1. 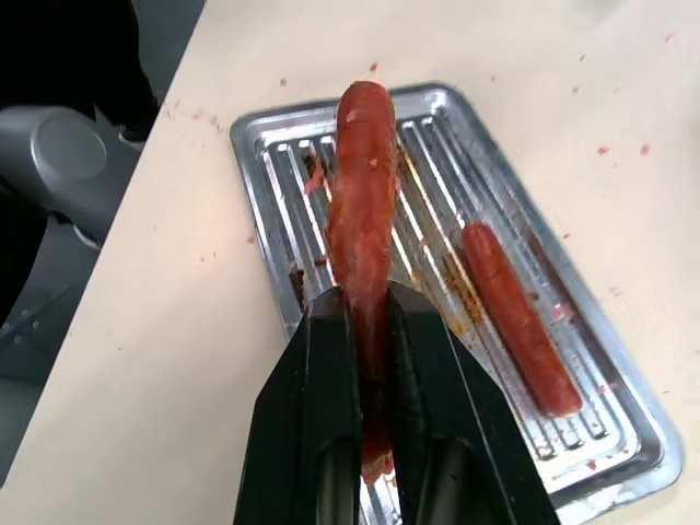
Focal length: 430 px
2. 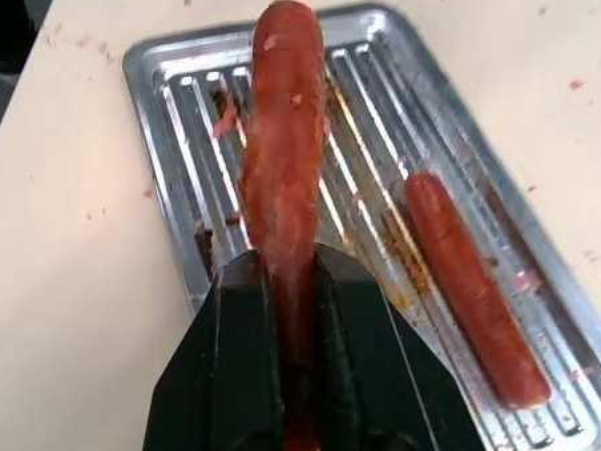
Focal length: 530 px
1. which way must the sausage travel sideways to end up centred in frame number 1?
Left.
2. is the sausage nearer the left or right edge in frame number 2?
Right.
